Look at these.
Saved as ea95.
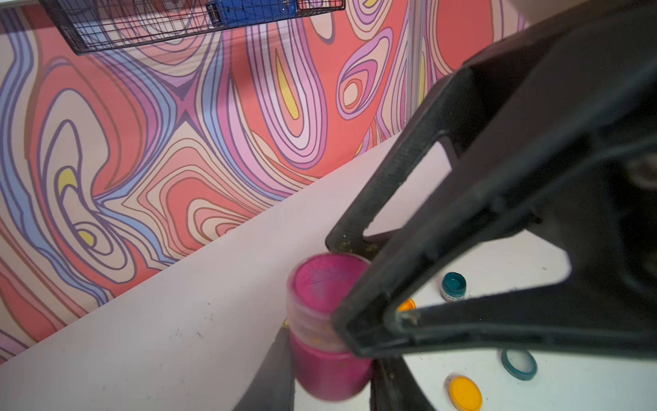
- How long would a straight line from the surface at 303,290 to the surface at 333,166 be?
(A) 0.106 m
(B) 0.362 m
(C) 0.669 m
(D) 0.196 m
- C
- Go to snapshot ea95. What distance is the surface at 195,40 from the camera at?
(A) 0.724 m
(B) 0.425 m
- B
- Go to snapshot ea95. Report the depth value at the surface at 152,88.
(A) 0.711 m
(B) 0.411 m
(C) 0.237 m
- B
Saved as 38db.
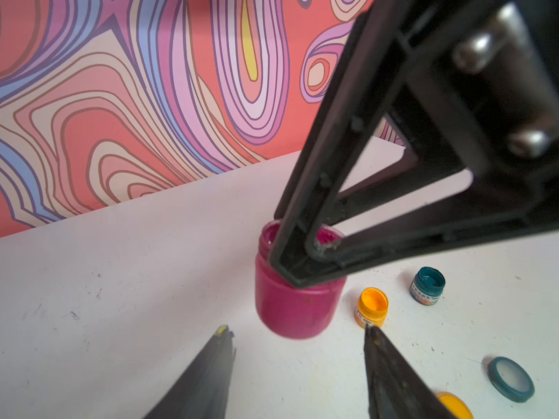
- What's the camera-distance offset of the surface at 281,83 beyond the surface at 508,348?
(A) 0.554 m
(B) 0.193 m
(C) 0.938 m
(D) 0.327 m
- D
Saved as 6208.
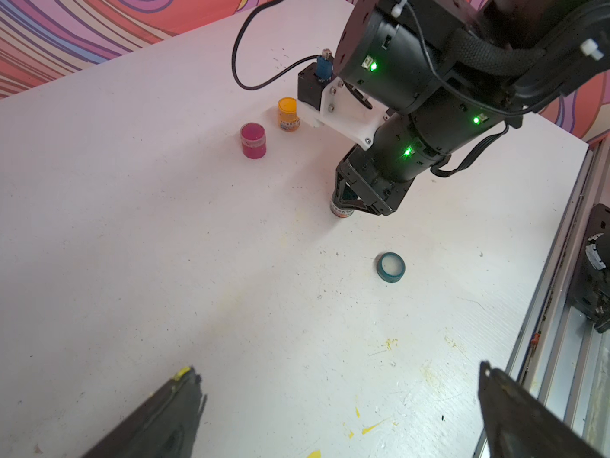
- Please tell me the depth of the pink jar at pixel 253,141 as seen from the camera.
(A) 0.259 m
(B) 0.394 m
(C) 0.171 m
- B
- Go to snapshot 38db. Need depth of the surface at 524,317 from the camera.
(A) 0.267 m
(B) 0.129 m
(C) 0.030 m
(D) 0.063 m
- A
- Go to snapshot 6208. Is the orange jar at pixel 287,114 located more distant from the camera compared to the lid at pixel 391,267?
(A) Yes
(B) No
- A
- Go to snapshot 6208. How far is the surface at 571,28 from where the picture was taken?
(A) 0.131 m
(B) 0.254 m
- A
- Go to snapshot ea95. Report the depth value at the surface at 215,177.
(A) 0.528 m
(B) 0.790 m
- A
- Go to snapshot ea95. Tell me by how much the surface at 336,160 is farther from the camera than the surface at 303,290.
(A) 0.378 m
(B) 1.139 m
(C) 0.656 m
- C
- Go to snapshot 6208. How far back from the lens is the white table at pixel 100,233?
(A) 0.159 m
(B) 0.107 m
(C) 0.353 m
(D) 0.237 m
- C
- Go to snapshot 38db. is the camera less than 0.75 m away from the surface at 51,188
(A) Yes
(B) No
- A
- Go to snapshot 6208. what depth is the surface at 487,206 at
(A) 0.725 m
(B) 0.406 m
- B
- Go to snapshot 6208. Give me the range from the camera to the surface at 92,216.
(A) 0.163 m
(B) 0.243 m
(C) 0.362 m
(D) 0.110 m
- C
